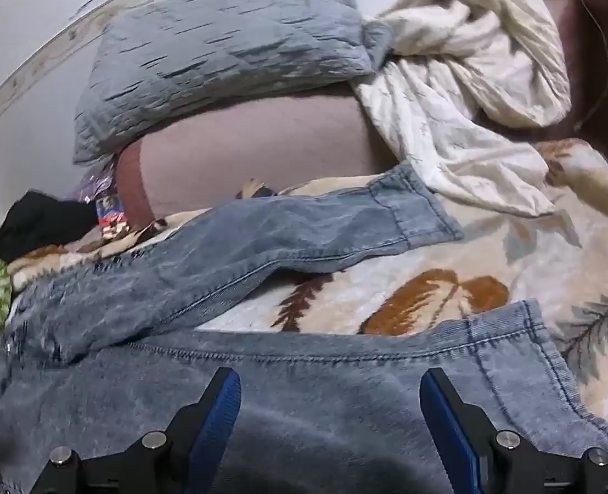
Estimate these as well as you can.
Check which of the surface at 43,200 and the surface at 454,309 is farther from the camera. Answer in a sentence.
Answer:
That's the surface at 43,200.
In terms of depth, which comes first from the camera: the surface at 165,313 or the surface at 414,44? Answer in a sentence.
Answer:
The surface at 165,313 is closer.
From where this photo was taken, how far away is the surface at 146,326? Answer in a sentence.
Answer:
That's 298 millimetres.
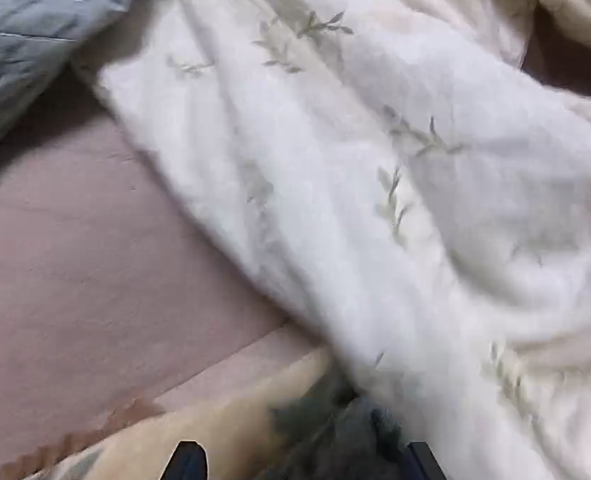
Check which of the surface at 178,390 and the surface at 190,168 is farther from the camera. Answer in a sentence.
Answer:
That's the surface at 178,390.
In terms of depth, which comes first from the camera: the surface at 363,13 or the surface at 306,427? Answer in a sentence.
Answer:
The surface at 363,13 is closer.
From where this photo was taken, how far away is the surface at 335,3? Answer in a sentence.
Answer:
That's 136 millimetres.
